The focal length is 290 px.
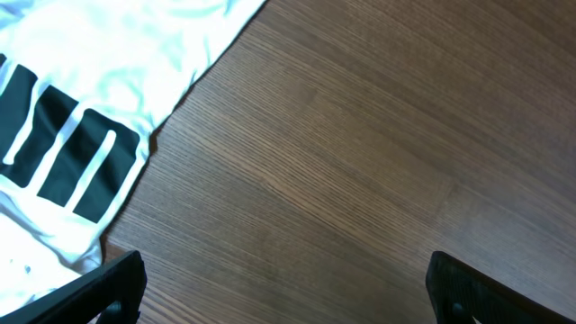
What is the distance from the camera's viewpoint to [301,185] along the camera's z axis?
0.264 meters

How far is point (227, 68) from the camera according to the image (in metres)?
0.257

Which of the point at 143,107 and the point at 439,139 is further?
the point at 439,139

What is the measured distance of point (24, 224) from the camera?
0.219m

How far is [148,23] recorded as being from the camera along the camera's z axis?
0.782ft

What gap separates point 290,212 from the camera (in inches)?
10.32

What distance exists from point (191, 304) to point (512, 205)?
0.325 m

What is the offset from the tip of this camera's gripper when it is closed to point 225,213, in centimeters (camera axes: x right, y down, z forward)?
(-5.4, 1.1, 15.9)

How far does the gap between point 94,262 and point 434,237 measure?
301mm

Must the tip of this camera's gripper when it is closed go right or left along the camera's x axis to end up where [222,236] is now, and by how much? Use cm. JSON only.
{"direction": "left", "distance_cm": 5.6}

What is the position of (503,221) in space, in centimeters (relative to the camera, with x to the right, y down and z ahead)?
(21.8, 6.0, 29.3)

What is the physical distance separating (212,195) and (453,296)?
205 millimetres

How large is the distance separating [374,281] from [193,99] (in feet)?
0.766

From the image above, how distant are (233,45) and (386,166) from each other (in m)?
0.179

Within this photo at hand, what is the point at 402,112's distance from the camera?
0.918ft

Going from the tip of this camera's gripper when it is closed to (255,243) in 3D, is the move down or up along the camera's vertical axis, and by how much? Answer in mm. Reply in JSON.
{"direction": "down", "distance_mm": 37}

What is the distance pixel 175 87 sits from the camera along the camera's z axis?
0.244m

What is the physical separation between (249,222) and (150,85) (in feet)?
0.464

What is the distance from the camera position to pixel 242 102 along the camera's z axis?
0.849 feet

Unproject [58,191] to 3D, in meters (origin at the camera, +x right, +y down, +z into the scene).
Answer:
(-0.177, 0.022, 0.223)

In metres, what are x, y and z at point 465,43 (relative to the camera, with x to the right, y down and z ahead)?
(0.179, -0.120, 0.291)

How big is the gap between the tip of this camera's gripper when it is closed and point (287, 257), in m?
0.173

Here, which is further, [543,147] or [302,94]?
[543,147]

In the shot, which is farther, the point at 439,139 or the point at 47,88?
the point at 439,139

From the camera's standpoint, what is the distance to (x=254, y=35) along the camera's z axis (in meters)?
0.262
